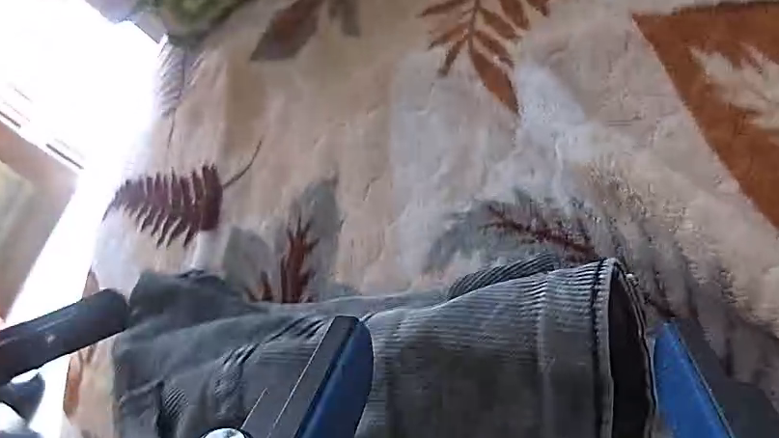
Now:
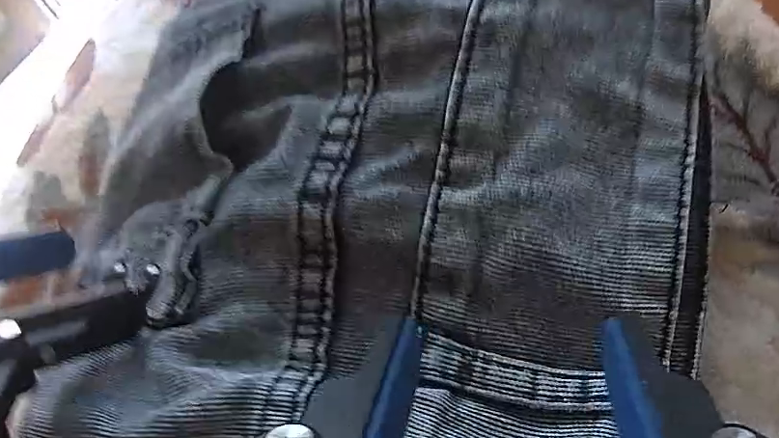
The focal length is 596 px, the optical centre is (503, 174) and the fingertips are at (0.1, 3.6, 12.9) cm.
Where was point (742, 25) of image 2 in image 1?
[713, 246]
